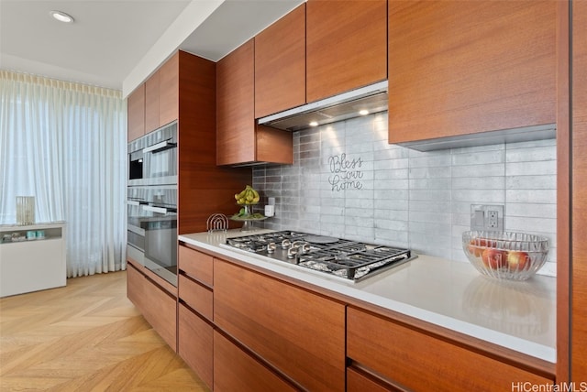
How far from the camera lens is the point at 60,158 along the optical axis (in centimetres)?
374

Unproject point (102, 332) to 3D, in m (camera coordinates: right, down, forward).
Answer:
(-1.62, 1.16, 2.48)

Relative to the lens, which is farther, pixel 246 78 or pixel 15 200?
pixel 15 200

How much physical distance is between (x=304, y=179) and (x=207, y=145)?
77 cm

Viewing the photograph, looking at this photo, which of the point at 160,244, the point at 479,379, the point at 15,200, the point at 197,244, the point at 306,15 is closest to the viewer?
the point at 479,379

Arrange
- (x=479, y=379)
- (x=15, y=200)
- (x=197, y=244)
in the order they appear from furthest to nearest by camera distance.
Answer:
(x=15, y=200) → (x=197, y=244) → (x=479, y=379)

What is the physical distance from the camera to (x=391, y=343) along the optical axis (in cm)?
82

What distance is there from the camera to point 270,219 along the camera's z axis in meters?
2.30

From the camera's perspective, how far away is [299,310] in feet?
3.62

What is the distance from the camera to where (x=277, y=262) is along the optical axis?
123cm

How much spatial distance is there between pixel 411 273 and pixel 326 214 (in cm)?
83

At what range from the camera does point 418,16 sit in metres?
1.05

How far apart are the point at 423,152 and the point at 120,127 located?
14.0ft

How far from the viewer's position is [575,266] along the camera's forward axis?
0.55m

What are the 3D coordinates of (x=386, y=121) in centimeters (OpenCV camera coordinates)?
(49, -39, 154)

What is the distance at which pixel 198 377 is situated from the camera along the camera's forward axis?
190 cm

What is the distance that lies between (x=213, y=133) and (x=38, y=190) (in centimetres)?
297

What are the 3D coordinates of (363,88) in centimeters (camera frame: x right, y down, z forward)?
(30, -46, 125)

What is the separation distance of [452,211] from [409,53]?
702 mm

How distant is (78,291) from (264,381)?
10.8ft

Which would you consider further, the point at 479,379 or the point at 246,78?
the point at 246,78

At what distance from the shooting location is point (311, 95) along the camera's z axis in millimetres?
1470

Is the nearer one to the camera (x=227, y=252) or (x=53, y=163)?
(x=227, y=252)
